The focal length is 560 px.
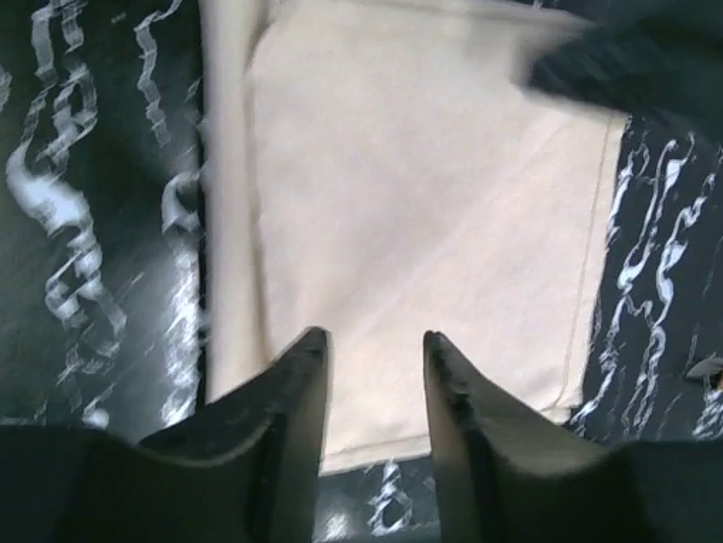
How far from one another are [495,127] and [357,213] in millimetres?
91

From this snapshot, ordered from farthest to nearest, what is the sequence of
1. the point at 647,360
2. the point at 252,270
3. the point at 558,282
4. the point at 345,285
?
the point at 647,360
the point at 558,282
the point at 345,285
the point at 252,270

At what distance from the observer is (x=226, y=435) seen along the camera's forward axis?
3.04 inches

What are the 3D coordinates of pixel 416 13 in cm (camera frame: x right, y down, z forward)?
(2.6, -12.2, 25.9)

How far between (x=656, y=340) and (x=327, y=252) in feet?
0.931

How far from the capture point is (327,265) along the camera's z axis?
0.273m

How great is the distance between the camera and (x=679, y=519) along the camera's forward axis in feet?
0.098

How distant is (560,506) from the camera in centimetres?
4.3

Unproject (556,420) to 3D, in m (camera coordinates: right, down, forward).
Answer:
(0.134, 0.102, 0.375)

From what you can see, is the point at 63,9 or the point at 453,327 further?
the point at 453,327

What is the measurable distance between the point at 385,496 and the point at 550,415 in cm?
12.6

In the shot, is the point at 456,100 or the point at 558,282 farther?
the point at 558,282

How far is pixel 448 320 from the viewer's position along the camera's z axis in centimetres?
31.2

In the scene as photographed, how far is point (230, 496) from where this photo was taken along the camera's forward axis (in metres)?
0.050

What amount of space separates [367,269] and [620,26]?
16.1 centimetres

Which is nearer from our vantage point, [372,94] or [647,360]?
[372,94]

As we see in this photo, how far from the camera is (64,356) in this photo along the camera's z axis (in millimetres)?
235

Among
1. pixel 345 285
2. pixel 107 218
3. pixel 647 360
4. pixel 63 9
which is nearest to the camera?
pixel 63 9

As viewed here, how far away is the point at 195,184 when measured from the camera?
239 mm

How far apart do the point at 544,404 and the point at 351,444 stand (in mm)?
143

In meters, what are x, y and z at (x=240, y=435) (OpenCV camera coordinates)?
(-0.017, 0.023, 0.077)

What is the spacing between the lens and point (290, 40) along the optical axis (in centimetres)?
23.9

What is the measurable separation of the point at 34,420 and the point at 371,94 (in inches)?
8.06
